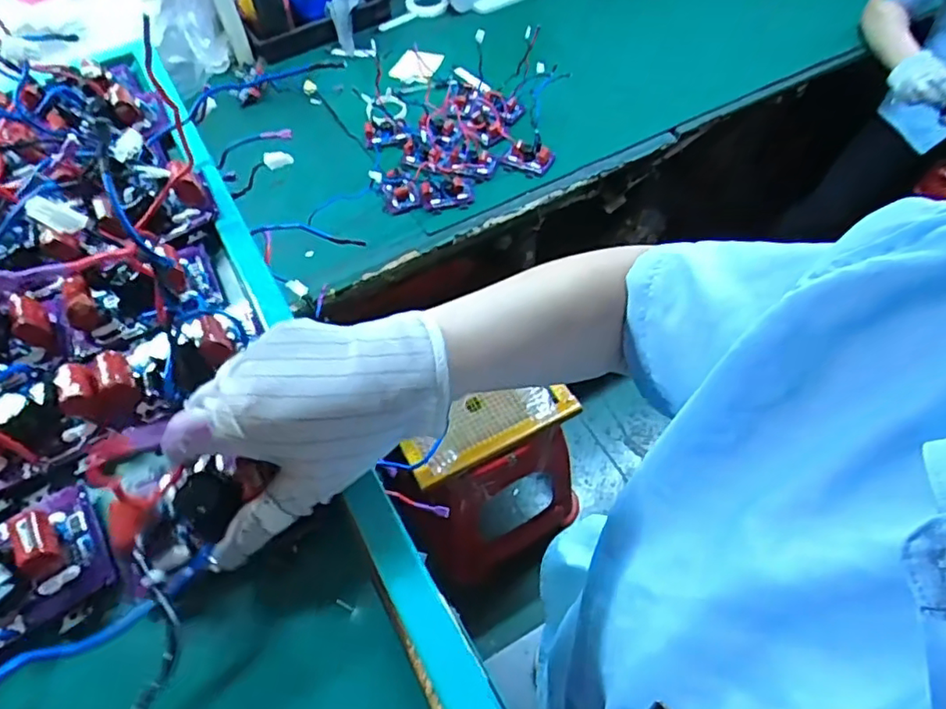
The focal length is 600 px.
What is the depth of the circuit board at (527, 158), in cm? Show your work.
Endpoints: (506, 151), (552, 165)
Actual size ≈ 9.4 cm
Size in the image = √((552 - 506)² + (165 - 151)²) = 48 px
Depth = focal length · actual size / size in the image = 600 · 9.4 / 48 = 117.5 cm
